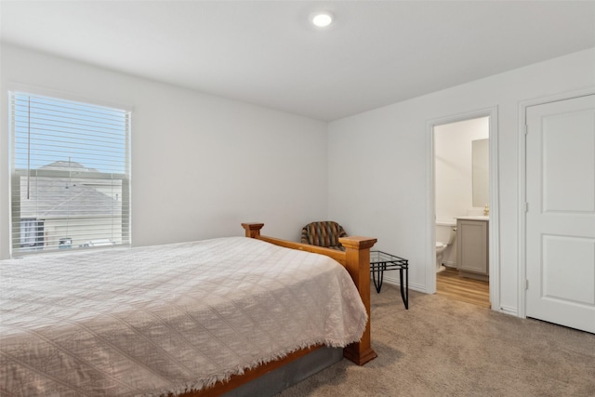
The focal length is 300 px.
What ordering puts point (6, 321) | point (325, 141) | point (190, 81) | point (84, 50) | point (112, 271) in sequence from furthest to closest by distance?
point (325, 141) → point (190, 81) → point (84, 50) → point (112, 271) → point (6, 321)

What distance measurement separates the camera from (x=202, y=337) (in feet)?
4.23

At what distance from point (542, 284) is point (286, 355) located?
2.50m

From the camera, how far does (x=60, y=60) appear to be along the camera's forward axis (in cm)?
255

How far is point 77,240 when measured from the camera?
266 centimetres

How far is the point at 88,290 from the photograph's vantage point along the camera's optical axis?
1381 mm

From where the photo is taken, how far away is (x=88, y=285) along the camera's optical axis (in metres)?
1.45

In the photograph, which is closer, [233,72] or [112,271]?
[112,271]

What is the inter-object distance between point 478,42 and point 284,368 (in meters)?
2.70

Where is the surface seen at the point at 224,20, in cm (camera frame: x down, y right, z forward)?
(-120, -49, 201)

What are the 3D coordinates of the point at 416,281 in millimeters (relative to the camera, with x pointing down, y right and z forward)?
(1008, 1444, 3609)

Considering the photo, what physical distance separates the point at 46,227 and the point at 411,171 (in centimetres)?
374

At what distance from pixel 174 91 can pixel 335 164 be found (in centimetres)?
245

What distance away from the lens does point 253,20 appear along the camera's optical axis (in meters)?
2.01

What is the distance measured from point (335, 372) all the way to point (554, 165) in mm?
2539

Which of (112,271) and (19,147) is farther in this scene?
(19,147)

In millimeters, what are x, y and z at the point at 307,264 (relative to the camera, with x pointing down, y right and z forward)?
(419, 62, 1881)

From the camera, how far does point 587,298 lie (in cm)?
244

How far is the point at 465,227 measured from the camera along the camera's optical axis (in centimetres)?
425

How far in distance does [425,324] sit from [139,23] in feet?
10.7

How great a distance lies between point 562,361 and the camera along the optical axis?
2020 mm

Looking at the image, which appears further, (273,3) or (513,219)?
(513,219)

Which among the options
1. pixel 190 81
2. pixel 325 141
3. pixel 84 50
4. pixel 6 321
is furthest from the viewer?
pixel 325 141
